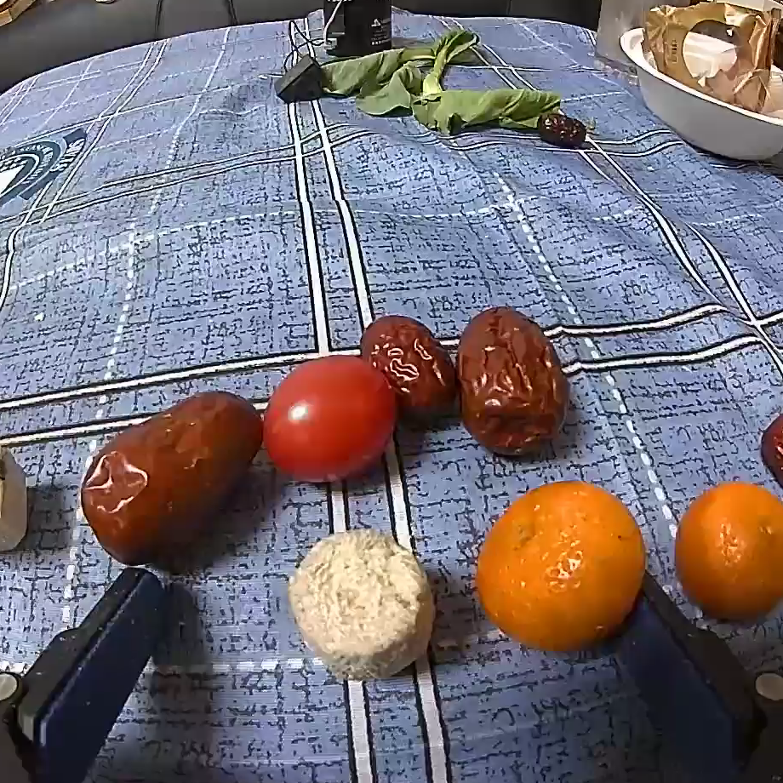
Question: To end up at the long red date, should the cherry tomato at column 328, row 419 be nudged left or right?
Answer: left

Question: depth check: moving the big tangerine to the blue checked cloth at column 220, row 257, does it go closer to the camera or farther from it?
Answer: farther

Question: Does the pale round puff have to move farther from or closer to the camera to get to the blue checked cloth at column 220, row 257?
Answer: farther

Question: Is the blue checked cloth at column 220, row 257 supposed to come closer to the camera or go farther from the camera to get to the long red date?
Answer: closer

